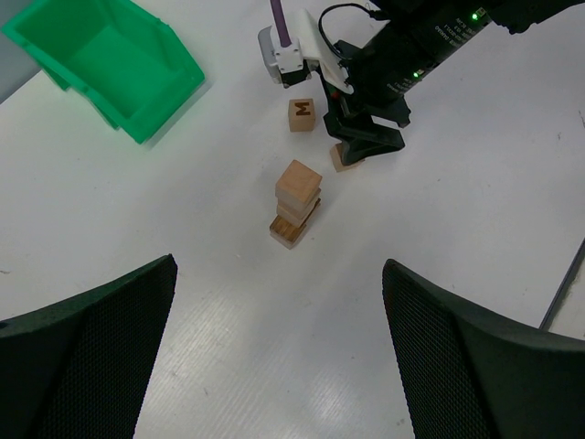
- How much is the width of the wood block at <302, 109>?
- 3 cm.
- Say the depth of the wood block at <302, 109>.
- 44 cm.
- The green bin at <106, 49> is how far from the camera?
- 47 cm.
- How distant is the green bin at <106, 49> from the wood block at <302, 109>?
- 28 cm.
